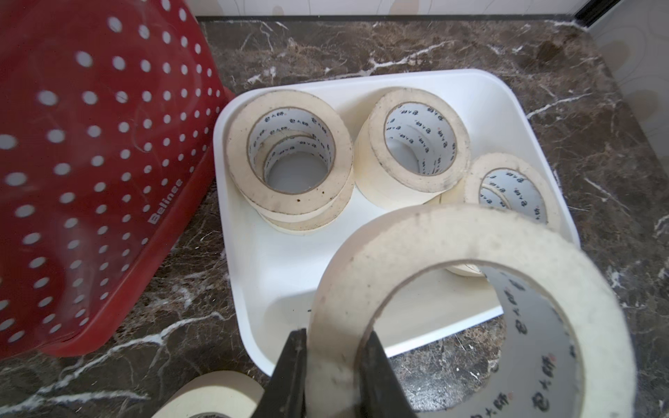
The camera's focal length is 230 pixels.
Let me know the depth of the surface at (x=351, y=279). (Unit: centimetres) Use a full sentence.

Measured from the camera, the surface at (x=351, y=279) is 8.0 centimetres away.

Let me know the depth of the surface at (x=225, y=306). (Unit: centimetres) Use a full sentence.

Measured from the camera, the surface at (x=225, y=306) is 24.5 centimetres away.

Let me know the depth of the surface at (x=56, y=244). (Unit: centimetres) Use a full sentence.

Measured from the camera, the surface at (x=56, y=244) is 13.5 centimetres away.

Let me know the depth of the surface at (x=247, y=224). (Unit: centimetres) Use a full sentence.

Measured from the camera, the surface at (x=247, y=224) is 24.2 centimetres away.

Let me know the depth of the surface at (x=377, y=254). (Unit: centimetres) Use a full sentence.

Measured from the camera, the surface at (x=377, y=254) is 8.0 centimetres away.

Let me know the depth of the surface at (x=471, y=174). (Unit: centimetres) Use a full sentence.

Measured from the camera, the surface at (x=471, y=174) is 24.3 centimetres away.

